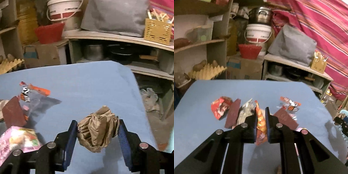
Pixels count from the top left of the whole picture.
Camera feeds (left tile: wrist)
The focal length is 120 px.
Find the true width of the crumpled brown paper ball at (98, 131). Tell me briefly. Answer: That'd be about 48 millimeters.
So how far away from us is the grey bag at (115, 10) in this picture? Tell me briefly. Answer: 572 millimeters.
